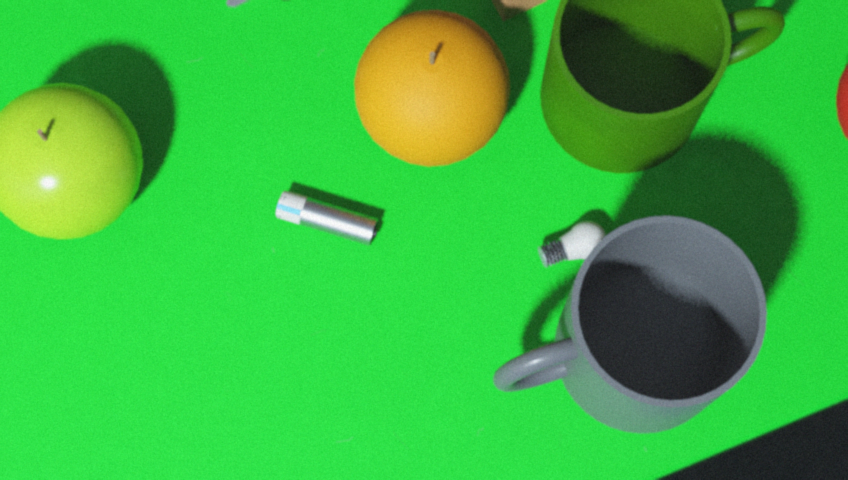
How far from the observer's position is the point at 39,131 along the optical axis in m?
0.676

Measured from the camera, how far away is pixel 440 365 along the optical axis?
729mm

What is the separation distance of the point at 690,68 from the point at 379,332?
0.211 meters

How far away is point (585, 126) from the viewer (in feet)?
2.317

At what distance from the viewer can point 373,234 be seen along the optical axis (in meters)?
0.737

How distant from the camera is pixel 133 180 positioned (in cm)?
71.2

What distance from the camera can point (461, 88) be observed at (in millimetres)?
694

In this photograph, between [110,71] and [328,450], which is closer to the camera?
[328,450]

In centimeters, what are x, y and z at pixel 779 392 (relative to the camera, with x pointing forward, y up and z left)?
(72.5, -7.5, -17.5)

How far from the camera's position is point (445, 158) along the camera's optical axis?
0.715 metres

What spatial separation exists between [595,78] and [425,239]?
0.402 ft

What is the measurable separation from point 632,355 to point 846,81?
0.559ft

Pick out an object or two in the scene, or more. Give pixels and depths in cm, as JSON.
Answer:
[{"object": "mug", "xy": [651, 327], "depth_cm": 73.0}, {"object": "battery", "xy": [327, 218], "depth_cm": 73.4}]

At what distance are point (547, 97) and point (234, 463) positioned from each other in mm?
238

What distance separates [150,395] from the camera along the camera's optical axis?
72.6cm

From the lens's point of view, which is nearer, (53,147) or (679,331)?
(53,147)

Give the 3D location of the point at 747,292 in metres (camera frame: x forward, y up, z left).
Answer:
(0.660, -0.024, -0.145)

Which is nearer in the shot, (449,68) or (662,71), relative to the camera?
(449,68)
